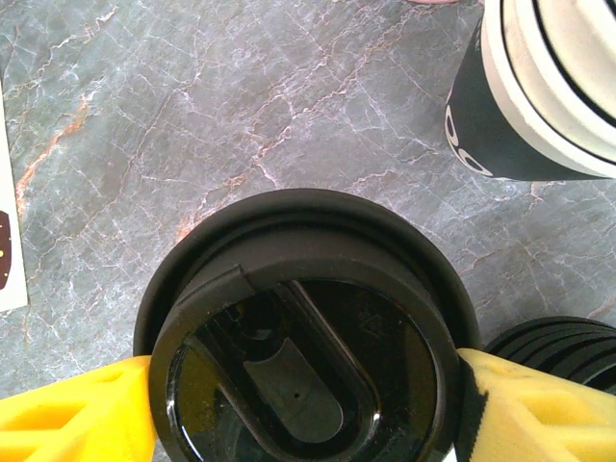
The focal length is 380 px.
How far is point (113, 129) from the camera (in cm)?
22.8
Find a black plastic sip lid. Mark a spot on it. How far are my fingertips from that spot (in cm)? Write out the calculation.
Where the fingertips would meet: at (308, 372), depth ≈ 9.4 cm
Black plastic sip lid: at (300, 321), depth ≈ 7.9 cm
Forward = object depth − fingertip depth = 7.9 − 9.4 = -1.5 cm
Right of the fingertips ≈ -0.2 cm
Down from the fingertips ≈ -1.6 cm
Straight-line distance = √(forward² + right² + down²) = √((-1.5)² + (-0.2)² + (-1.6)²) = 2.2 cm
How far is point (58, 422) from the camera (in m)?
0.070
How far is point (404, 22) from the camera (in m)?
0.202
